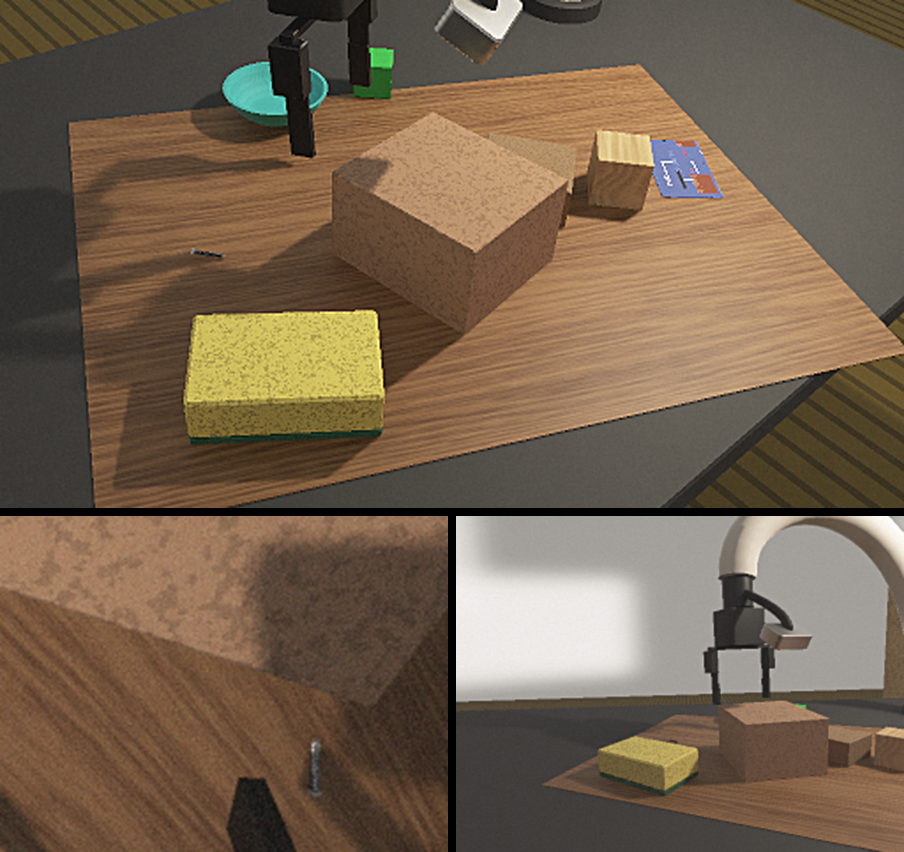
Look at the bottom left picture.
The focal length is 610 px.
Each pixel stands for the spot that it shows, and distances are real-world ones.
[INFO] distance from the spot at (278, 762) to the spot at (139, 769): 5 centimeters
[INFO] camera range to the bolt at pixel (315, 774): 24 centimeters
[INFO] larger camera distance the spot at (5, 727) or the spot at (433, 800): the spot at (433, 800)
